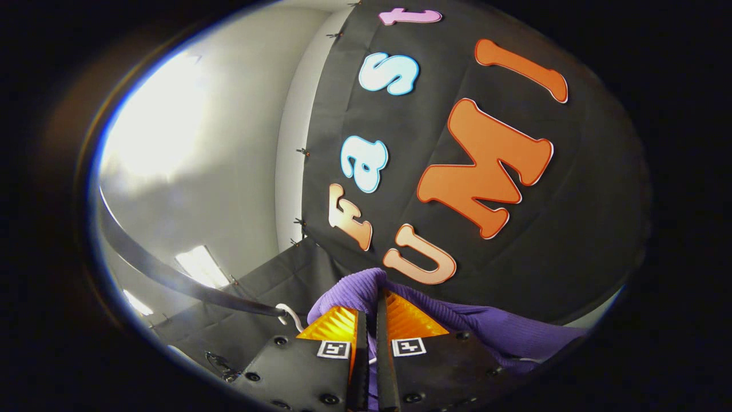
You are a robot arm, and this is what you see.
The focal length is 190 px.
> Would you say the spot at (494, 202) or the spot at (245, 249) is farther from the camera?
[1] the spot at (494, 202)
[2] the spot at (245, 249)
2
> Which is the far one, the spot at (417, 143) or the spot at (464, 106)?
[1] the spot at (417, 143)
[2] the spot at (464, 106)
1
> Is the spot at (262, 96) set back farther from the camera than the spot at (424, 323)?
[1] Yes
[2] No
1
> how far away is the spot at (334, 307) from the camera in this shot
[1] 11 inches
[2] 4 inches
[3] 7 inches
2
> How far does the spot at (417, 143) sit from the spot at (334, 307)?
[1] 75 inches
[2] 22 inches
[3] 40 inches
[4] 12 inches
2
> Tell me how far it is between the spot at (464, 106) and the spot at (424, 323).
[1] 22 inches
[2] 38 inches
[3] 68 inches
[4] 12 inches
1
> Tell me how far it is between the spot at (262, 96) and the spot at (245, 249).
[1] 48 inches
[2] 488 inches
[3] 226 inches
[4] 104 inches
1
